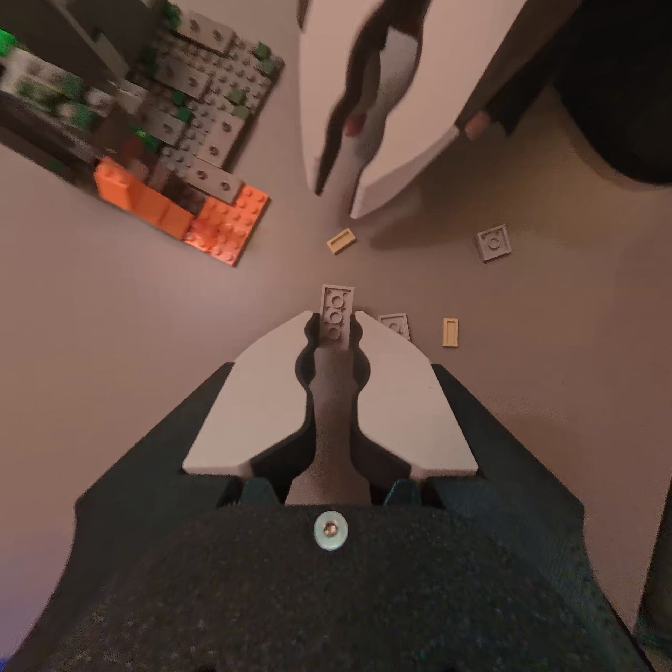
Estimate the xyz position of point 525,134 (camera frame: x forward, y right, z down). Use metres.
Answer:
(0.167, 0.112, -0.119)

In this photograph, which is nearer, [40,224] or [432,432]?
[432,432]

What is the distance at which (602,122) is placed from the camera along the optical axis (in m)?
0.155

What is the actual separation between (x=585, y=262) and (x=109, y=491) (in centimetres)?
22.8

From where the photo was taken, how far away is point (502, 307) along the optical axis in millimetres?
162

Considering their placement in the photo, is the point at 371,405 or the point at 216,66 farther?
the point at 216,66

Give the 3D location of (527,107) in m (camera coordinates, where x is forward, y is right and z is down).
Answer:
(0.168, 0.114, -0.135)

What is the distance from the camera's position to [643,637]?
0.504ft

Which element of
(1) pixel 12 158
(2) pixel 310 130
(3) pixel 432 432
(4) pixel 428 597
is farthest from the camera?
(1) pixel 12 158

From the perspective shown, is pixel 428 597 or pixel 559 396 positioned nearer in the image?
pixel 428 597

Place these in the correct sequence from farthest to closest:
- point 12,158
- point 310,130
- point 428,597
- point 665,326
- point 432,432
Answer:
1. point 12,158
2. point 665,326
3. point 310,130
4. point 432,432
5. point 428,597

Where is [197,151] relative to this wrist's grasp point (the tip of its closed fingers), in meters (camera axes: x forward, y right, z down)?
(0.026, -0.082, -0.101)

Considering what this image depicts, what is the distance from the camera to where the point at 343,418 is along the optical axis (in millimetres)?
163

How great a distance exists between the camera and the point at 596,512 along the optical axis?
15.3 centimetres

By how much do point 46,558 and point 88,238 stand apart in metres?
0.192

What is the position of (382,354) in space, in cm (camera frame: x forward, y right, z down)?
(9.8, 1.6, 0.6)

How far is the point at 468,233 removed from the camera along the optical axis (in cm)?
16.6

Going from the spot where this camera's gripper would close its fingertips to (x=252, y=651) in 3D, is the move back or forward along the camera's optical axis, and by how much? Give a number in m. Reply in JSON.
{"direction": "back", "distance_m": 0.107}

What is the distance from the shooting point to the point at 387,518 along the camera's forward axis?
51mm

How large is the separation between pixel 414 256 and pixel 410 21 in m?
0.108

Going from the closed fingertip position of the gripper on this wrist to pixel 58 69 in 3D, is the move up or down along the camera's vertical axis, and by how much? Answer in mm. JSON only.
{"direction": "up", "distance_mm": 84}

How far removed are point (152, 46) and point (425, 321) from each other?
9.36 inches

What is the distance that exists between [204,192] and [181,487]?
0.168 metres

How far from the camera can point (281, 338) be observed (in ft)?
0.344

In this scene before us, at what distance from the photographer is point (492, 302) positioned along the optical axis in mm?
163

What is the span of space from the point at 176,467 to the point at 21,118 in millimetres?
196

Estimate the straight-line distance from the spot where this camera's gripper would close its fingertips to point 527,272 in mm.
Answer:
116
